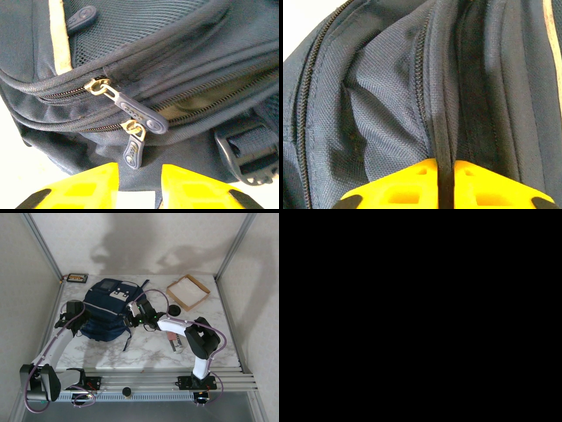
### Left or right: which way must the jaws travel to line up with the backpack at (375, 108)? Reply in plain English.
The backpack at (375, 108)? left.

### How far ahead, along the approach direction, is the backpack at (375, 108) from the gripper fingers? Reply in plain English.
The backpack at (375, 108): 16 mm.

